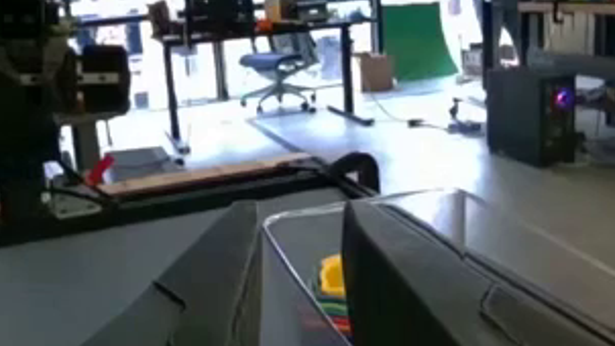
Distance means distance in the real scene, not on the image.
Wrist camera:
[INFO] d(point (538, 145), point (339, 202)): 316 centimetres
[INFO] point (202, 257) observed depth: 8 centimetres
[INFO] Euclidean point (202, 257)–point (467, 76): 569 centimetres
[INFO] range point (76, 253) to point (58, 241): 5 centimetres
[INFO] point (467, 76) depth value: 556 centimetres
